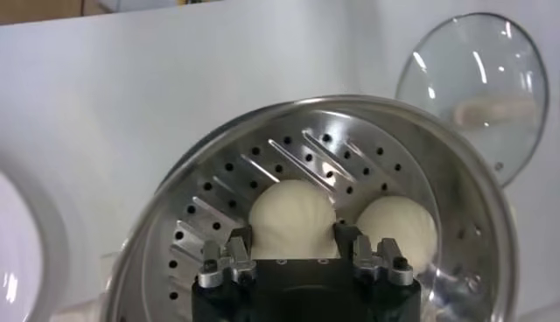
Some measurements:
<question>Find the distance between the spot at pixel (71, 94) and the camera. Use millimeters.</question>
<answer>about 331 millimeters</answer>
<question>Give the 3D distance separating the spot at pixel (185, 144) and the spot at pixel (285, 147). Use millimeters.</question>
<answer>about 177 millimeters</answer>
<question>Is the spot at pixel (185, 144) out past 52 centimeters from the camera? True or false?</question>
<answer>false</answer>
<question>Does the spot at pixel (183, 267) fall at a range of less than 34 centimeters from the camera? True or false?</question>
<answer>true</answer>
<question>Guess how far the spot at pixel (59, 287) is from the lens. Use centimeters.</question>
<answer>about 35.5 centimeters</answer>
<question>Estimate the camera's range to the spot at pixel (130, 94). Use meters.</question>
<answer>about 0.346 meters</answer>
